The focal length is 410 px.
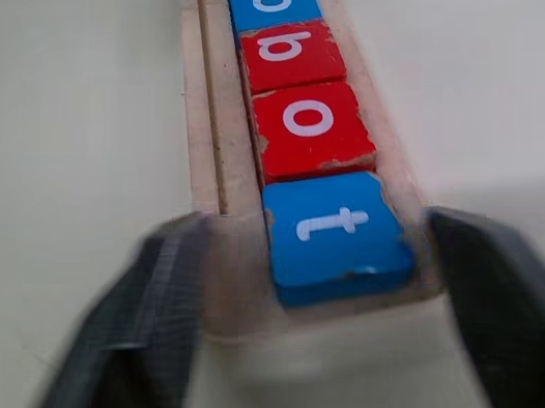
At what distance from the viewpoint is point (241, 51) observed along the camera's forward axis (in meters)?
0.137

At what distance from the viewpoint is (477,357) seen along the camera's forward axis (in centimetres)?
7.8

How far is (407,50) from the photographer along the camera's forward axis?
0.143 meters

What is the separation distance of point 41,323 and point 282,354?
0.194ft

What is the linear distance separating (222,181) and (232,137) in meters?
0.016

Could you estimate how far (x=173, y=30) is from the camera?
0.158 m

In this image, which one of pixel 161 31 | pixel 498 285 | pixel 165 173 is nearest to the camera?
pixel 498 285

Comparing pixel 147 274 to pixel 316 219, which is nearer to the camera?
pixel 147 274

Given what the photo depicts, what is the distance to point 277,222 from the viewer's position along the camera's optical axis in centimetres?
9.7

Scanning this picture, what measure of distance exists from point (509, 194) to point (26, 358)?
0.128m

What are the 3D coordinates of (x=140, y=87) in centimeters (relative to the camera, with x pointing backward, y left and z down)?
(-14.2, 4.6, -4.0)

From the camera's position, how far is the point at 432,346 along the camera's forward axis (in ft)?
0.292

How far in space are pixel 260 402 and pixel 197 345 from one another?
0.72 inches

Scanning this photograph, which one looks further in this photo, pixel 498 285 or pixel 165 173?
pixel 165 173

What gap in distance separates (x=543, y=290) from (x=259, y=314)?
56 millimetres

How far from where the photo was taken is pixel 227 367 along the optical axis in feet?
0.298

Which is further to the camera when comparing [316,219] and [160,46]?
[160,46]

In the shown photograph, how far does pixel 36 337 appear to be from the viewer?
98 millimetres

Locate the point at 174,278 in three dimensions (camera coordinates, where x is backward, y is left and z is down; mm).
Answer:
(-76, 18, 14)

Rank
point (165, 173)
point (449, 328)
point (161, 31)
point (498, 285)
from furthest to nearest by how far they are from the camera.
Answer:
point (161, 31)
point (165, 173)
point (449, 328)
point (498, 285)

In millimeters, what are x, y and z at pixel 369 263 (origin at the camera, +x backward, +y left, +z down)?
(-89, -21, 13)

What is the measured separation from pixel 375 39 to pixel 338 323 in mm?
105

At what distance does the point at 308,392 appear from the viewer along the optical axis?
87mm
